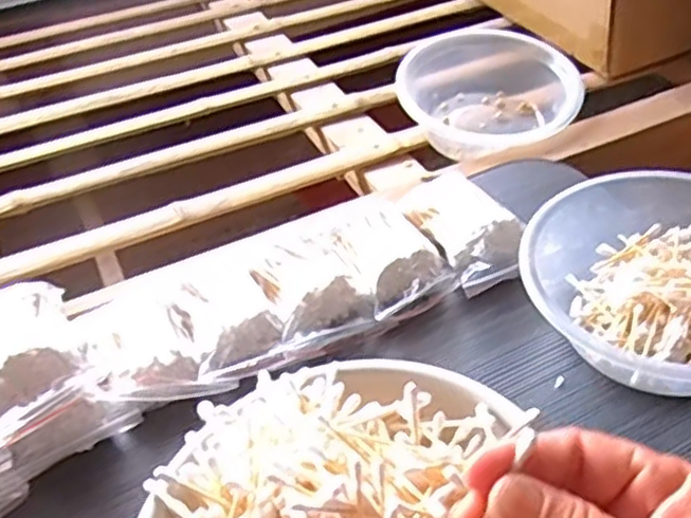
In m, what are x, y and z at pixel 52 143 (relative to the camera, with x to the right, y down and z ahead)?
(-0.305, -0.121, 0.801)

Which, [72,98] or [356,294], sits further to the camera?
[72,98]

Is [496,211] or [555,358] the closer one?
[555,358]

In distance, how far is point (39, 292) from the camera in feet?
1.50

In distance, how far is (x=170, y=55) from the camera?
919 millimetres

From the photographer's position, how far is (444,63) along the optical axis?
72.9 cm

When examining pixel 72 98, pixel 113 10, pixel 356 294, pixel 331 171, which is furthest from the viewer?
pixel 113 10

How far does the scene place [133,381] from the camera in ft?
1.44

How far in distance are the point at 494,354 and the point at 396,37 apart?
0.54 m

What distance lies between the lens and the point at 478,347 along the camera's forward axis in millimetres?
466

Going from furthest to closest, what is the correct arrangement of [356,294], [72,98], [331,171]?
[72,98]
[331,171]
[356,294]

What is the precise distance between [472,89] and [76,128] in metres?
0.42

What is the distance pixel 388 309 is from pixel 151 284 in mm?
154

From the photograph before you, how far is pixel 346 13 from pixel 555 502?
831mm

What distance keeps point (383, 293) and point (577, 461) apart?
244 millimetres

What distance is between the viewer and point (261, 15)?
98.0 centimetres

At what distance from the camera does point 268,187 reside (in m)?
0.69

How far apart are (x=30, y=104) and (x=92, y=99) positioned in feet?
0.22

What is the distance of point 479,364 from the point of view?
1.496 feet

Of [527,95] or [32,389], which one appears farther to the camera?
[527,95]

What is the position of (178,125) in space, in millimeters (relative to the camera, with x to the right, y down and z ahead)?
(-177, -142, 811)

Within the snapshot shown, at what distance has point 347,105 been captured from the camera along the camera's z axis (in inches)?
30.60

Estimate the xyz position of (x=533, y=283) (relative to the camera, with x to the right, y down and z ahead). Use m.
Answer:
(0.107, 0.014, 0.422)
